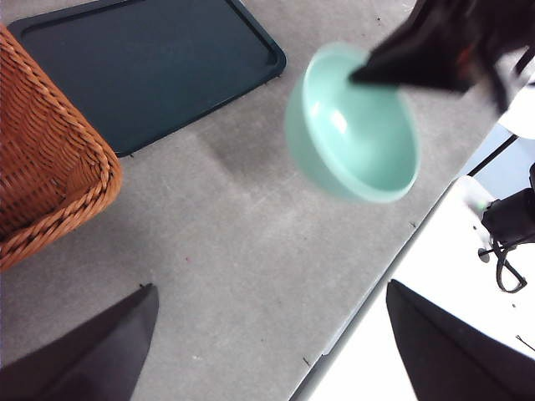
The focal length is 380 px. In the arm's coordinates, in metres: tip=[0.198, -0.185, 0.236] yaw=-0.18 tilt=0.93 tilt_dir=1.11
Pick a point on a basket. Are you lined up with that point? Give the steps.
Basket: pixel (42, 167)
Spot straight below the gripper: (180, 367)
Offset right in the image ≈ -0.132 m
Offset up in the image ≈ 0.142 m
Image right, in the arm's axes = (cos(yaw), sin(yaw)) = (cos(-0.18), sin(-0.18)) = (0.984, -0.179)
Image up, in the arm's axes = (-sin(yaw), cos(yaw)) = (0.179, 0.984)
Move = offset right * image right + offset up * image up = -0.132 * (0.984, -0.179) + 0.142 * (0.179, 0.984) = (-0.104, 0.163) m
New position = tip + move = (0.198, -0.185) + (-0.104, 0.163) = (0.094, -0.022) m
Distance to move = sqrt((-0.104)^2 + 0.163^2) = 0.193 m
Lined up (within 0.02 m)? 0.193 >= 0.02, so no
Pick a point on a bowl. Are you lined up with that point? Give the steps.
Bowl: pixel (354, 126)
Spot straight below the gripper: (180, 367)
Offset right in the image ≈ 0.129 m
Offset up in the image ≈ 0.208 m
Image right, in the arm's axes = (cos(yaw), sin(yaw)) = (cos(-0.18), sin(-0.18)) = (0.984, -0.179)
Image up, in the arm's axes = (-sin(yaw), cos(yaw)) = (0.179, 0.984)
Move = offset right * image right + offset up * image up = 0.129 * (0.984, -0.179) + 0.208 * (0.179, 0.984) = (0.164, 0.182) m
New position = tip + move = (0.198, -0.185) + (0.164, 0.182) = (0.362, -0.003) m
Distance to move = sqrt(0.164^2 + 0.182^2) = 0.245 m
Lined up (within 0.02 m)? 0.245 >= 0.02, so no
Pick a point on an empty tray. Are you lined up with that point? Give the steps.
Empty tray: pixel (141, 68)
Spot straight below the gripper: (180, 367)
Offset right in the image ≈ -0.077 m
Offset up in the image ≈ 0.281 m
Image right, in the arm's axes = (cos(yaw), sin(yaw)) = (cos(-0.18), sin(-0.18)) = (0.984, -0.179)
Image up, in the arm's axes = (-sin(yaw), cos(yaw)) = (0.179, 0.984)
Move = offset right * image right + offset up * image up = -0.077 * (0.984, -0.179) + 0.281 * (0.179, 0.984) = (-0.025, 0.290) m
New position = tip + move = (0.198, -0.185) + (-0.025, 0.290) = (0.173, 0.105) m
Distance to move = sqrt((-0.025)^2 + 0.290^2) = 0.291 m
Lined up (within 0.02 m)? 0.291 >= 0.02, so no
